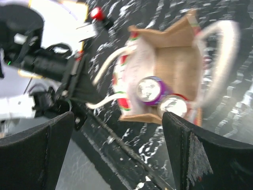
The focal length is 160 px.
Q1. is the purple can seen at [149, 90] thinner than 1.1 inches across
A1. no

Q2. Compare the depth of the bag seen at [174, 63] and the purple can seen at [149, 90]. Which is farther? Reply in plain English.
A2. The bag sits farther back.

